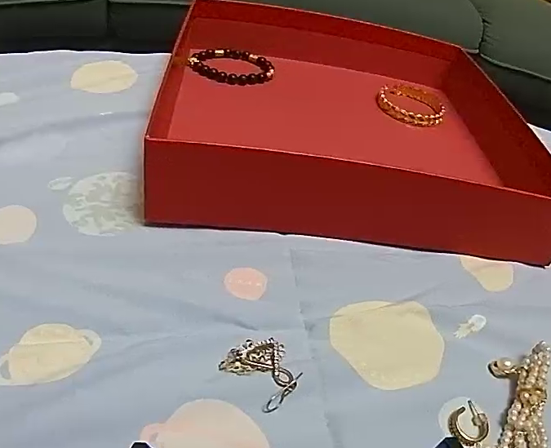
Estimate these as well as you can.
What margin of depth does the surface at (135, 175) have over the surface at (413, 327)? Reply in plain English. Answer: I'd say 5.2 cm.
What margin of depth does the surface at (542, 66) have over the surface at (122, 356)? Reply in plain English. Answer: I'd say 71.8 cm.
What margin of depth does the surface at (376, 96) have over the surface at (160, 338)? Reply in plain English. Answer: I'd say 21.1 cm.
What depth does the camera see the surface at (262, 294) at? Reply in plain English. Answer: It's roughly 22.4 cm from the lens.
